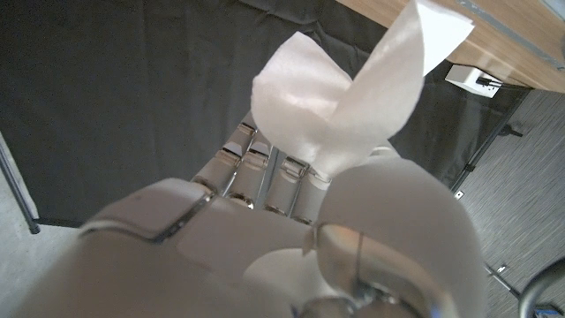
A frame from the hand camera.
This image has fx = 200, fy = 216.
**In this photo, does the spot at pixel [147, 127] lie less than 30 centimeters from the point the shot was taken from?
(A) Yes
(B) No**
B

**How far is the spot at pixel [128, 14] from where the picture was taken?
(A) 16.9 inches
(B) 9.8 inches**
A

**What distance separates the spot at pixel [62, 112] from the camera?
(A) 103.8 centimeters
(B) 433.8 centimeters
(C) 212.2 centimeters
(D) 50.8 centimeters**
D

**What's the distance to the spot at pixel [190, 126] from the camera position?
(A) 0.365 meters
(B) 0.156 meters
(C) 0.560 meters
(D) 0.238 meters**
C

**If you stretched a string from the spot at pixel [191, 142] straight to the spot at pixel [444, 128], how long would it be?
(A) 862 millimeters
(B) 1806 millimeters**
A

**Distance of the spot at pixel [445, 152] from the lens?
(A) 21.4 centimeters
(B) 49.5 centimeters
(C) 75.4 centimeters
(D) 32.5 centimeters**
C

